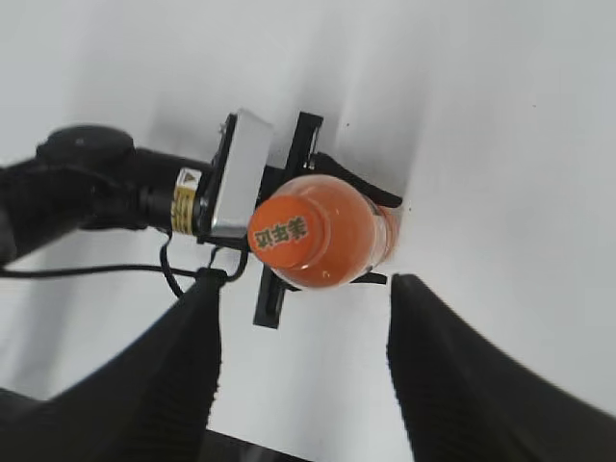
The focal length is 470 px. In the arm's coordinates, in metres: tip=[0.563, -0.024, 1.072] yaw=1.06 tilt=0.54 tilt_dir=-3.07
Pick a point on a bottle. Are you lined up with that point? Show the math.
Bottle: at (361, 236)
Where the gripper would land: (408, 250)
Error right in the image: about -0.005 m
Error up in the image: about 0.017 m
Image right, in the arm's axes = (cos(yaw), sin(yaw)) = (cos(1.06), sin(1.06)) = (0.489, 0.872)
Image up, in the arm's axes = (-sin(yaw), cos(yaw)) = (-0.872, 0.489)
Move = error right * image right + error up * image up = -0.005 * (0.489, 0.872) + 0.017 * (-0.872, 0.489) = (-0.017, 0.004) m
Target = tip + move = (0.563, -0.024) + (-0.017, 0.004) = (0.546, -0.020) m
Distance to move = sqrt((-0.017)^2 + 0.004^2) = 0.017 m
Lined up (within 0.02 m)? 0.017 < 0.02, so yes
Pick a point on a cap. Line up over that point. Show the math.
Cap: at (285, 234)
Where the gripper would land: (408, 250)
Error right in the image: about -0.028 m
Error up in the image: about 0.019 m
Image right, in the arm's axes = (cos(yaw), sin(yaw)) = (cos(1.06), sin(1.06)) = (0.489, 0.872)
Image up, in the arm's axes = (-sin(yaw), cos(yaw)) = (-0.872, 0.489)
Move = error right * image right + error up * image up = -0.028 * (0.489, 0.872) + 0.019 * (-0.872, 0.489) = (-0.030, -0.015) m
Target = tip + move = (0.563, -0.024) + (-0.030, -0.015) = (0.533, -0.039) m
Distance to move = sqrt((-0.030)^2 + (-0.015)^2) = 0.034 m
Lined up already (within 0.02 m)? 0.034 >= 0.02, so no
